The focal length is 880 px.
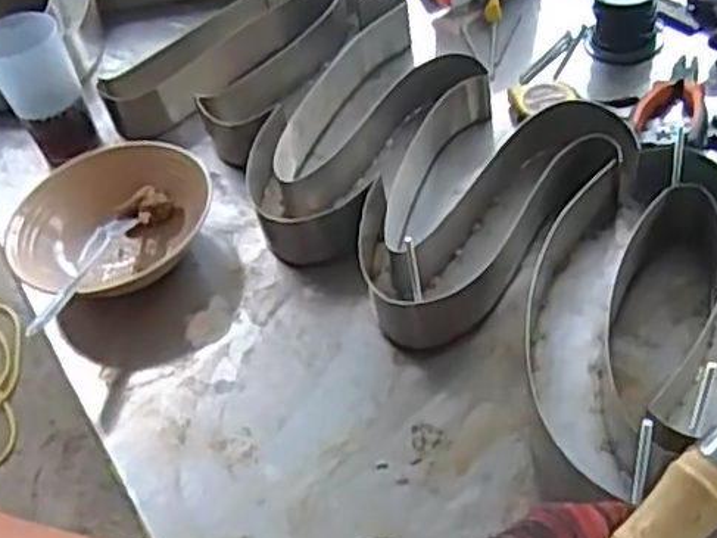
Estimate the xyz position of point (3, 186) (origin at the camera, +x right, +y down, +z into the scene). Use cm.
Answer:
(-34.0, -8.2, 87.3)

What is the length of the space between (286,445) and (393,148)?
0.307m

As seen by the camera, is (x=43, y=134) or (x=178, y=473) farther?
(x=43, y=134)

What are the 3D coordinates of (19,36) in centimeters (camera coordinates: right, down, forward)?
(-30.2, -21.0, 79.7)

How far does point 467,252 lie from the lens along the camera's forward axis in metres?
0.724

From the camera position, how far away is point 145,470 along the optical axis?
25.64 inches

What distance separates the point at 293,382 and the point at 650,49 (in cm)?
49.9

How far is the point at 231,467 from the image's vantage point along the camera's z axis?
2.099ft

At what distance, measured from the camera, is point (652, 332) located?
64.5 centimetres

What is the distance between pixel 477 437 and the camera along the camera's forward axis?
0.615 metres

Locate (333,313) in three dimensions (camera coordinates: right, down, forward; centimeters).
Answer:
(-1.8, 3.3, 71.3)

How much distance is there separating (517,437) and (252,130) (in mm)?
391

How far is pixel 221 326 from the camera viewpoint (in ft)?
2.362

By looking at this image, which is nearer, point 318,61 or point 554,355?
point 554,355

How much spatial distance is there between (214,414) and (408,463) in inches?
5.94

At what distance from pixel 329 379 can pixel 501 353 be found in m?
0.129

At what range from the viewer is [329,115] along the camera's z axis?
2.931 ft

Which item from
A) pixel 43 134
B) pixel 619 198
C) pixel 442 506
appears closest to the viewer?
pixel 442 506

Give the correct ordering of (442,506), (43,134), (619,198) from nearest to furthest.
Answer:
(442,506), (619,198), (43,134)

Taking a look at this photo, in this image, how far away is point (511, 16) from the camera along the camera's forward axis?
94.4cm

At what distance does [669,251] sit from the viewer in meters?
0.694

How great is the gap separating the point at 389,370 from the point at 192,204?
24.6 centimetres

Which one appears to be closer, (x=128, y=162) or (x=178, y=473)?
(x=178, y=473)
